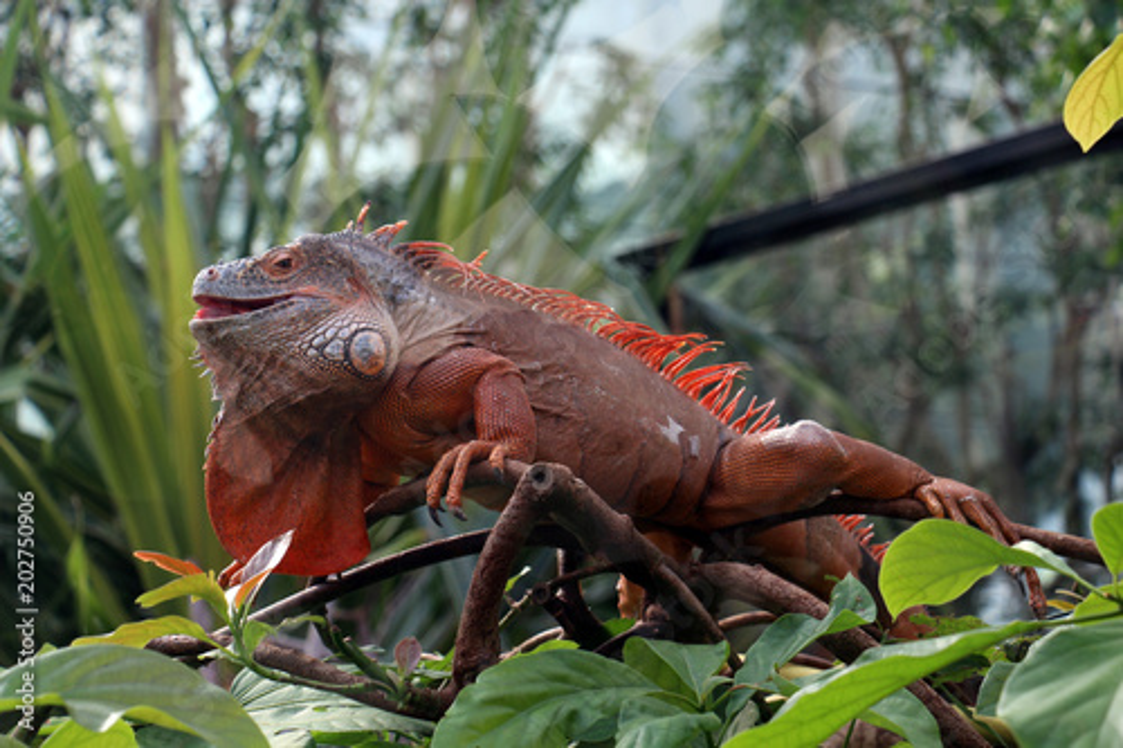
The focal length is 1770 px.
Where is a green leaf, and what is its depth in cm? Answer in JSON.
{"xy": [951, 562], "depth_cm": 75.4}
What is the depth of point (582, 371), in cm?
111.8
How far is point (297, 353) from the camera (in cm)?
103.4
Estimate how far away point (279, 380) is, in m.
1.038
